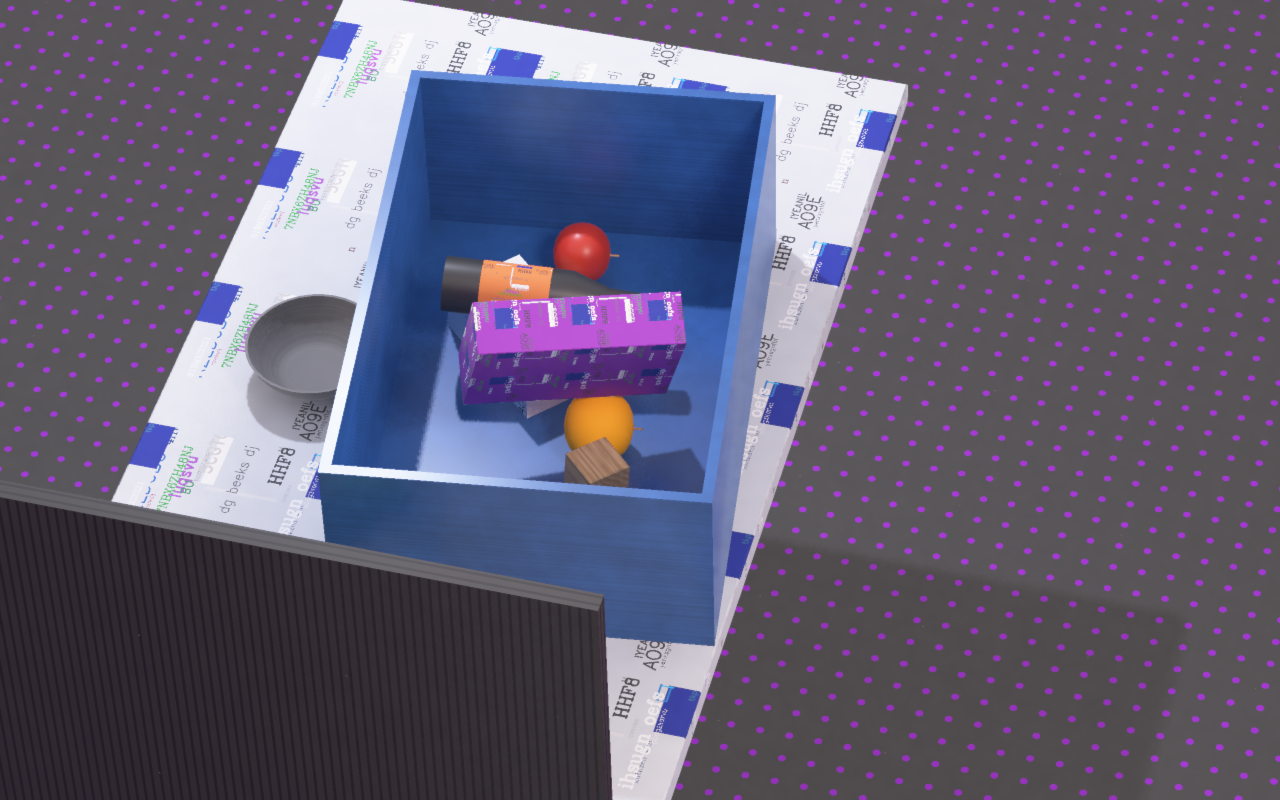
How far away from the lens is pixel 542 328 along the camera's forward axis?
5.007 metres

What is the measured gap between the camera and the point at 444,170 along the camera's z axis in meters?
5.401

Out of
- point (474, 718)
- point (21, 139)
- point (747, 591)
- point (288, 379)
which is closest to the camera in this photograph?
point (474, 718)

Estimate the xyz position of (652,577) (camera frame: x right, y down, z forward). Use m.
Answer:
(0.013, 0.181, 4.956)

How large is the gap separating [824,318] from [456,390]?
415mm

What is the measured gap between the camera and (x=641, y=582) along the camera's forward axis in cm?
496.4

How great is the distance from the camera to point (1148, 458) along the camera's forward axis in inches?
242.42

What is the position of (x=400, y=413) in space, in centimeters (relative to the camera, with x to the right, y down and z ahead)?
(-25.9, 1.5, 525.6)

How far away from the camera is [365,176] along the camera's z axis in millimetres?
5515

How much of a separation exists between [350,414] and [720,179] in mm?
582

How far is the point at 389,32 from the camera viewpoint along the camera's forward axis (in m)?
5.681

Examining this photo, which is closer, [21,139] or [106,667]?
[106,667]

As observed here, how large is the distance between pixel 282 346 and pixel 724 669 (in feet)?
2.883

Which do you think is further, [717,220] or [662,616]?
[717,220]

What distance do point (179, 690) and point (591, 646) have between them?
17.58 inches

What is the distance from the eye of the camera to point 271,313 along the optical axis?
17.422 ft

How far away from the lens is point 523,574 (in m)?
4.978
